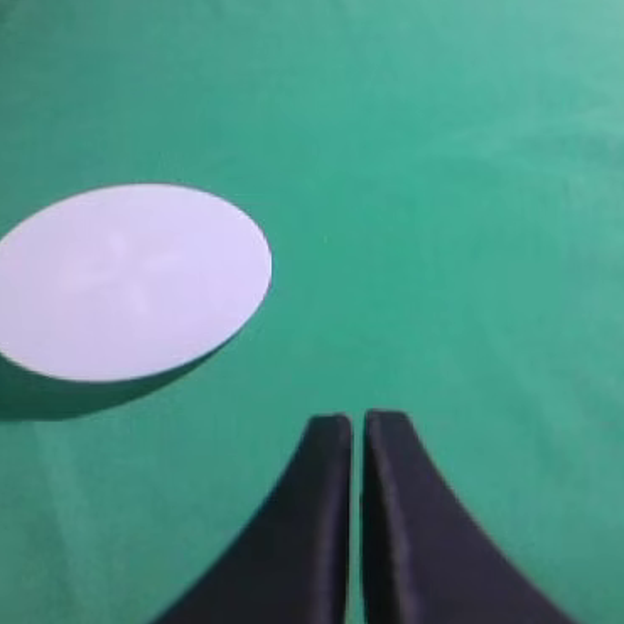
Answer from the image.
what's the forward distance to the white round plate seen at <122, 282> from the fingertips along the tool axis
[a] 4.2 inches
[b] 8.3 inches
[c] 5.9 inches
b
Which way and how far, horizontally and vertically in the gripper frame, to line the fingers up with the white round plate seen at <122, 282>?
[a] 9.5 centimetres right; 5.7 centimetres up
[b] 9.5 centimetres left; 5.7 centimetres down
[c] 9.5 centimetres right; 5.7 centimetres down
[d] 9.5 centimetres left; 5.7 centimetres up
b
